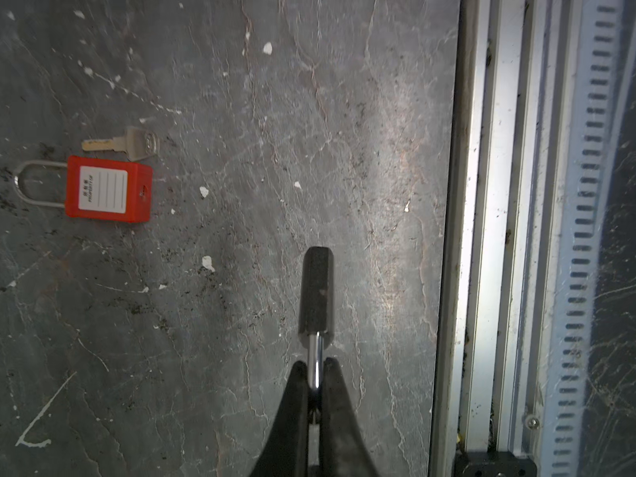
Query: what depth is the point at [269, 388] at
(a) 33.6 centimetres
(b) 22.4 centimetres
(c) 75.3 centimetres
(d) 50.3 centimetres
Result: b
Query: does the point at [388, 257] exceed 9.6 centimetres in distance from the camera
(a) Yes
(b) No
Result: a
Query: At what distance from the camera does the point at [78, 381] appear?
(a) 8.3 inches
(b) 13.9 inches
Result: a
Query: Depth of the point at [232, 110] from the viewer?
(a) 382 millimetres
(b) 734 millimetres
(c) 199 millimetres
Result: c
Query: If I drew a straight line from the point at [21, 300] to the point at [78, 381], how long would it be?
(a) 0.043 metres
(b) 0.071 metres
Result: b
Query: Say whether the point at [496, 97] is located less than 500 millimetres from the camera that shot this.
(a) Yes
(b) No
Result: a
